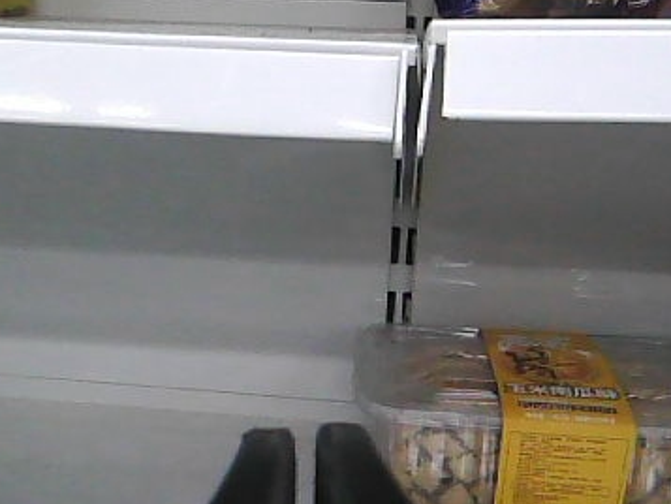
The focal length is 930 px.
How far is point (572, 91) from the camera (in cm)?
28.3
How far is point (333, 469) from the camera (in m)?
0.102
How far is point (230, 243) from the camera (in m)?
0.693
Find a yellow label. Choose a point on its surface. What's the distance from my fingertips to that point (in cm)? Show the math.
Where the fingertips would meet: at (299, 497), depth ≈ 12.0 cm
Yellow label: at (570, 433), depth ≈ 52.3 cm
Forward = object depth - fingertip depth = 52.3 - 12.0 = 40.3 cm
Right of the fingertips ≈ 15.2 cm
Down from the fingertips ≈ 6.4 cm
Distance = √(forward² + right² + down²) = √(40.3² + 15.2² + 6.4²) = 43.5 cm
